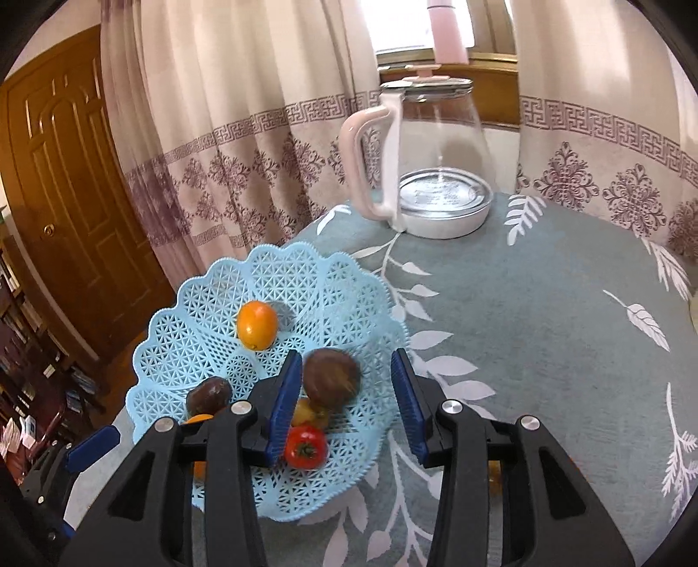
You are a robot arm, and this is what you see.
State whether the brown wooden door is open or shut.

shut

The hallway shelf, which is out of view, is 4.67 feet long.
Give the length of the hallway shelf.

4.67 feet

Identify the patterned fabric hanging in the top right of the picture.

a curtain

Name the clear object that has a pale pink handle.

a glass pitcher

Is the tomato seen at 304,447 or is the blue basket seen at 208,302 the farther one from the camera? Use a full sentence.

Between the tomato seen at 304,447 and the blue basket seen at 208,302, the object deeper in the scene is the blue basket.

